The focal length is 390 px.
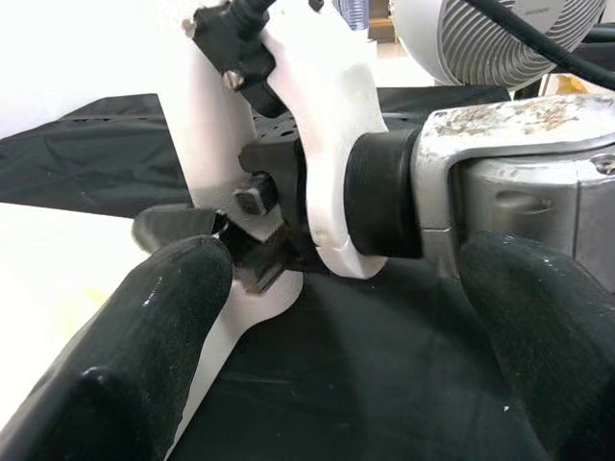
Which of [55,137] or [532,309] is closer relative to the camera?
[532,309]

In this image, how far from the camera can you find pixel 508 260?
78mm

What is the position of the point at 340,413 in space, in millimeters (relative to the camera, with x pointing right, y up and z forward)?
(13, -75, 159)

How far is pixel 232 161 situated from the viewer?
157 mm

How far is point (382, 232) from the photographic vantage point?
12.5 cm

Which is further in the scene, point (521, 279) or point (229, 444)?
point (229, 444)

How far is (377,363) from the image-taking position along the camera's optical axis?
17.1cm

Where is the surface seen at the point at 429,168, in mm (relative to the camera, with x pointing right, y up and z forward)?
(33, 17, 109)

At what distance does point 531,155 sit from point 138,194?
288 millimetres

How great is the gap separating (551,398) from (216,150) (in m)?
0.132

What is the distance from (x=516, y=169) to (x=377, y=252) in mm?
53

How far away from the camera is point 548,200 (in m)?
0.094

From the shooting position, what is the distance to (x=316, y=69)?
0.115 metres

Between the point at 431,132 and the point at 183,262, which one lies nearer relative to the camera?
the point at 183,262

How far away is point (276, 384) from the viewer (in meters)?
0.175

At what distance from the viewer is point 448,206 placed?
111 millimetres

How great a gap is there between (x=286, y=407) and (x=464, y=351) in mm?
79
